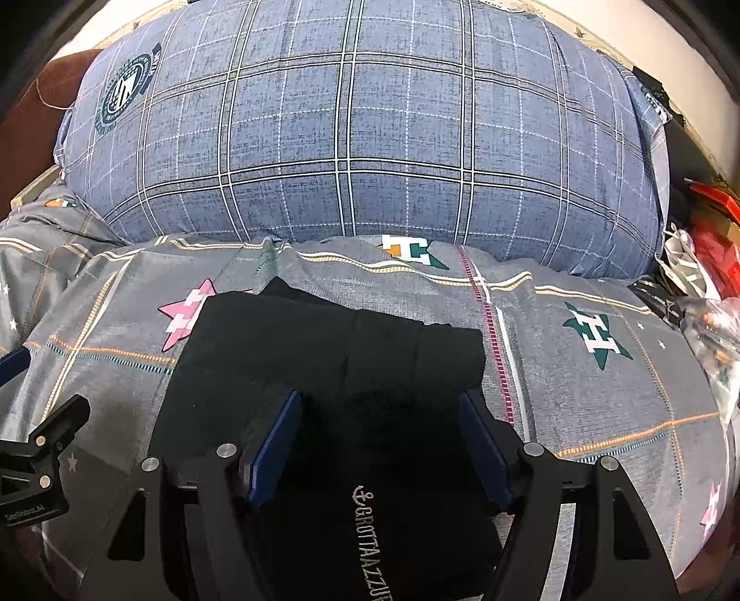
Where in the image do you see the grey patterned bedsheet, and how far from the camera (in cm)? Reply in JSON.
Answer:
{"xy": [601, 407], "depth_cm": 17.7}

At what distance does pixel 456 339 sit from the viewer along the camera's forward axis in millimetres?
156

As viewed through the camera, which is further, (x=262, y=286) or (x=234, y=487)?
(x=262, y=286)

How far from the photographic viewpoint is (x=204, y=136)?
10.46 inches

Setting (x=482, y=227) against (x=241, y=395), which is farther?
(x=482, y=227)

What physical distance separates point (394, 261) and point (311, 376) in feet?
0.631

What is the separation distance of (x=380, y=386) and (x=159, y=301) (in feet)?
0.795

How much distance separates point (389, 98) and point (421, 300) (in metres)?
0.253

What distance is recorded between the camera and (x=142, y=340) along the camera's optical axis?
0.187 m

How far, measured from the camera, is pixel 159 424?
10.7cm

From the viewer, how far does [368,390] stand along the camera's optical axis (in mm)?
134

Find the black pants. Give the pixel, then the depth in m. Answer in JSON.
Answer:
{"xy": [332, 370], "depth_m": 0.137}

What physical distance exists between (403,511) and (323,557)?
4.1cm

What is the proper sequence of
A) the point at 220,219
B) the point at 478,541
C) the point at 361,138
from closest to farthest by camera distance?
the point at 478,541, the point at 361,138, the point at 220,219

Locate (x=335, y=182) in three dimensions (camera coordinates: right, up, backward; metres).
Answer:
(-0.052, 0.166, -0.317)

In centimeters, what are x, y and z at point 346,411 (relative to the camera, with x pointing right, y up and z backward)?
(-1.4, -4.3, -12.8)

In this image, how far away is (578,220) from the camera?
33.7cm

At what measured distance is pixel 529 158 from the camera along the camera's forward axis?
300 millimetres

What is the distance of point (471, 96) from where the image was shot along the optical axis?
268 mm
